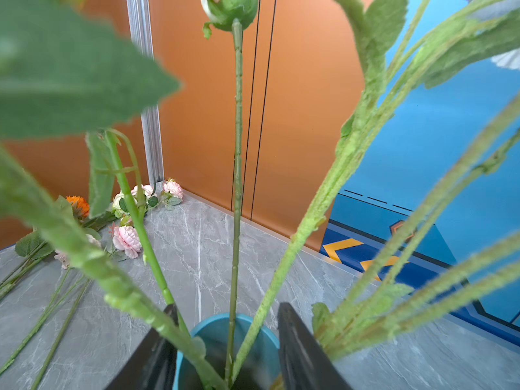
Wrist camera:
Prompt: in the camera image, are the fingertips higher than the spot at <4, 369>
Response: yes

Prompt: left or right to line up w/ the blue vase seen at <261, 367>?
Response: right

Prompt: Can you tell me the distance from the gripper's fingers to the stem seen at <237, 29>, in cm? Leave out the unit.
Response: 13.2

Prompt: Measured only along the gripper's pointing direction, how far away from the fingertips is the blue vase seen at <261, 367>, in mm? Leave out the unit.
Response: 22

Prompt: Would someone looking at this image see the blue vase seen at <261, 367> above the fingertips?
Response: no

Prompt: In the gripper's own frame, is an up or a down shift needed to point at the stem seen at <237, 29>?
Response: up

